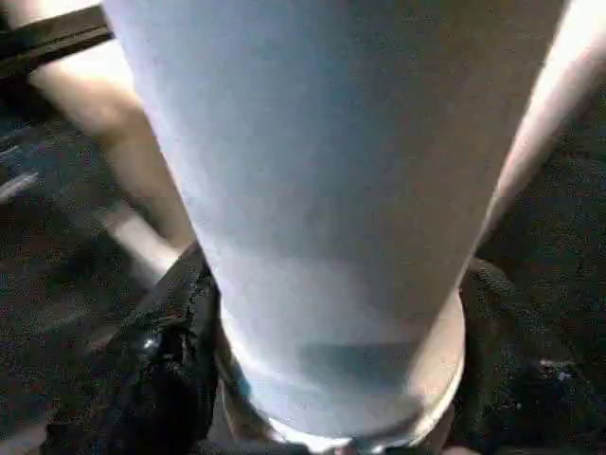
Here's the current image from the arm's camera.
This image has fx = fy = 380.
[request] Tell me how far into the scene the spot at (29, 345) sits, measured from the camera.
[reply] 16.1 cm
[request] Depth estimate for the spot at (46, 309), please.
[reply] 17.4 cm
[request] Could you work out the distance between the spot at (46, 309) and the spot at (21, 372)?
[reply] 3.1 cm
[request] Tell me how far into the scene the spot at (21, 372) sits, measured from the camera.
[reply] 15.3 cm
